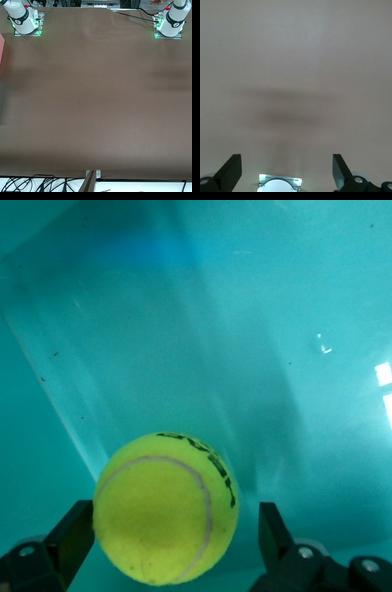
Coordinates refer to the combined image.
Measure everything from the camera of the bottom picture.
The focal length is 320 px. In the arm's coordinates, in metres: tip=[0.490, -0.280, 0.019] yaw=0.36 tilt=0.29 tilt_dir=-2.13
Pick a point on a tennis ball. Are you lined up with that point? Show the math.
Tennis ball: at (166, 519)
Where the gripper would land: (178, 512)
Error right in the image ≈ 0.005 m, after correcting for the viewing angle (in raw pixels, the point is left of the landing spot)
Error up in the image ≈ 0.022 m, after correcting for the viewing angle (in raw pixels, the point is below the landing spot)
Image right, in the arm's axes = (cos(yaw), sin(yaw)) = (cos(0.36), sin(0.36)) = (0.936, 0.352)
Image up, in the arm's axes = (-sin(yaw), cos(yaw)) = (-0.352, 0.936)
Move = error right · image right + error up · image up = 0.005 · (0.936, 0.352) + 0.022 · (-0.352, 0.936) = (-0.003, 0.022) m
Goal = tip + move = (0.490, -0.280) + (-0.003, 0.022) = (0.487, -0.258) m
Length of the move = √((-0.003)² + 0.022²) = 0.022 m
Lined up (within 0.02 m)? 0.022 ≥ 0.02, so no
